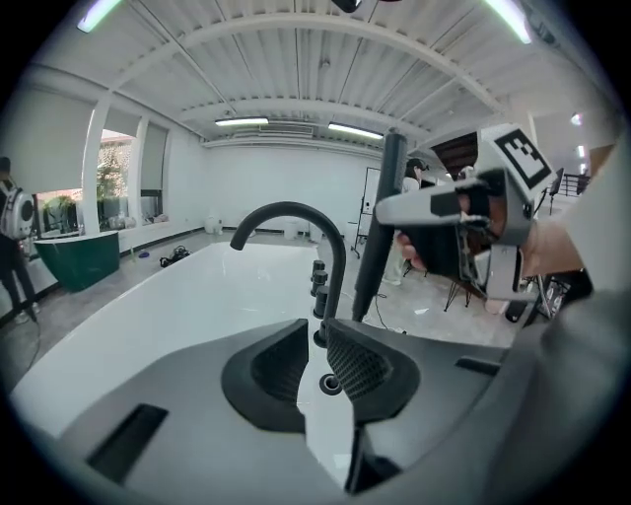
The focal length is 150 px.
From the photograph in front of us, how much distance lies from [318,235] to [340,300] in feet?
8.117

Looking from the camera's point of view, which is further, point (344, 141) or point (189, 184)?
point (344, 141)

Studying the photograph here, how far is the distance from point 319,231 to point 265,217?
3544mm

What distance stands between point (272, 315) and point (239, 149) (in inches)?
176.13

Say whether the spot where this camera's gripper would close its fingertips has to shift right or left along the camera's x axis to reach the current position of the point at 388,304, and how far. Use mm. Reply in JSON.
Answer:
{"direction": "right", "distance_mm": 766}

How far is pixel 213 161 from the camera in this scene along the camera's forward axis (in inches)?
134.31

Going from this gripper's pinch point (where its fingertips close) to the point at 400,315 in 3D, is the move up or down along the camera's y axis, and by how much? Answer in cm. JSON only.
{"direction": "down", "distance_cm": 58.7}

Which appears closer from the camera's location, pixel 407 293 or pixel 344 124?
pixel 407 293

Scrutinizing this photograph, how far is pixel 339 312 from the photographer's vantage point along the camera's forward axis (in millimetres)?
1264

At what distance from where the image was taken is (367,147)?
3590 millimetres

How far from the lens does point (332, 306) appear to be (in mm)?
284

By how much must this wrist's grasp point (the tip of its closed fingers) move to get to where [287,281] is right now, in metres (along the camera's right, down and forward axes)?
(-0.192, 0.165, 0.852)

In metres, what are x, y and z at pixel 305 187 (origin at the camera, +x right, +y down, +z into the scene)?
(-0.274, -1.676, 3.893)

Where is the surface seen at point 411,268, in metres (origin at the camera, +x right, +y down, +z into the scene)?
(1.783, 0.370, 2.450)

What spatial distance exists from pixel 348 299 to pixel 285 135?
151.38 inches

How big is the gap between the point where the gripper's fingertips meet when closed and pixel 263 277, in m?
0.951

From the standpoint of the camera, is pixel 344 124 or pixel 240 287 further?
pixel 344 124

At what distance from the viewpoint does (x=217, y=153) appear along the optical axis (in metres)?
3.361

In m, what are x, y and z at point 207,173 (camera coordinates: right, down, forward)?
(-3.127, -2.207, 3.482)

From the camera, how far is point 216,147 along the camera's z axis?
330.5cm

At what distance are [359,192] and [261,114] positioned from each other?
3.187 m

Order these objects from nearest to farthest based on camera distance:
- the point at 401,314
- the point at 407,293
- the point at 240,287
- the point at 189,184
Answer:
1. the point at 240,287
2. the point at 401,314
3. the point at 407,293
4. the point at 189,184

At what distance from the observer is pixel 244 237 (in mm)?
226

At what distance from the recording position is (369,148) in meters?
3.601

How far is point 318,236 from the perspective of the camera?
12.318 ft

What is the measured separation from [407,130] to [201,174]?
5262mm

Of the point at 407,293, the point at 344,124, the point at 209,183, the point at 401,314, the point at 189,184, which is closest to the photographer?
the point at 401,314
